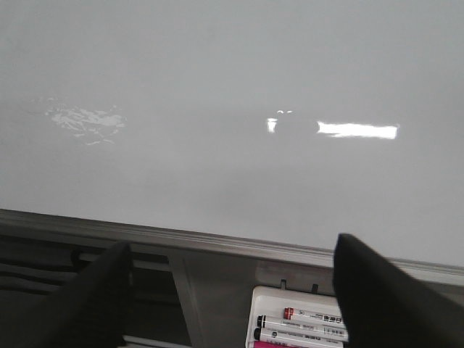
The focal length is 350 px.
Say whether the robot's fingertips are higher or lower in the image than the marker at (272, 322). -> In the image, the robot's fingertips appear higher than the marker at (272, 322).
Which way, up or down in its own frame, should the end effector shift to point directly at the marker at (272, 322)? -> To aim directly at the marker at (272, 322), the end effector must shift, in its own frame, down.
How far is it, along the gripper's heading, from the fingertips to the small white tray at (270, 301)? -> 27.7cm along the approach axis.
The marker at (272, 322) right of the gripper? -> yes
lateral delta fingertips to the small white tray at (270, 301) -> Roughly 5.0cm right for the small white tray at (270, 301).
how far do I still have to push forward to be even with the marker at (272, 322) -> 25.3cm in the pointing direction.
